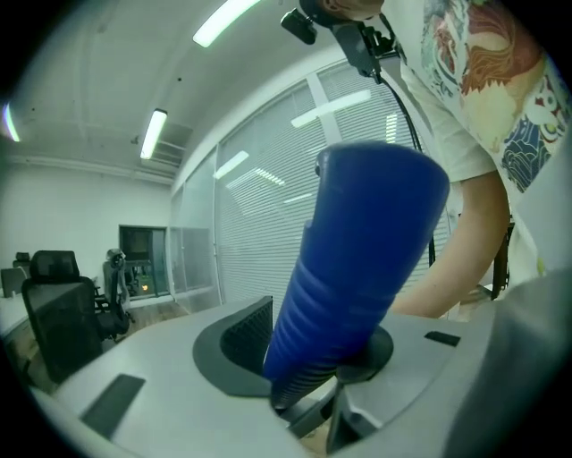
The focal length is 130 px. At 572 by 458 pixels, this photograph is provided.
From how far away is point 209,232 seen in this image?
1.407 m

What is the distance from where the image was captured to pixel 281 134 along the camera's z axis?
35.92 inches

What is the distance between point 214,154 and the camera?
149.3cm

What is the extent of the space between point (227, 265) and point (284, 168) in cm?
100.7

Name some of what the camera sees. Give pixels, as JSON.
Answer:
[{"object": "blue ribbed grip", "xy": [357, 269]}]

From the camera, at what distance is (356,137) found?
2.033 feet

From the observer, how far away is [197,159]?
183.7 centimetres

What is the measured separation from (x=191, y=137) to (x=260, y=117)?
250.4 cm

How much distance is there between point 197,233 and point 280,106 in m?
1.774

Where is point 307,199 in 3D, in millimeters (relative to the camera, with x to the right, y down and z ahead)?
(97, -175, 786)

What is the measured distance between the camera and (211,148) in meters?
1.547

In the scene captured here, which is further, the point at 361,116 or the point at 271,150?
the point at 271,150

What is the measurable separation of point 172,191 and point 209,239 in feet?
9.058

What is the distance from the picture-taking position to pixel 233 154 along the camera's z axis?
1.243 metres

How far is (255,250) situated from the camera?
3.300 feet

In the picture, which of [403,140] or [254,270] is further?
[254,270]

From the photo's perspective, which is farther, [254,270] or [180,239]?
[180,239]

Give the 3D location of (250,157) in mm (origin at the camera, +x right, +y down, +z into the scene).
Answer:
(-352, -632, 1086)
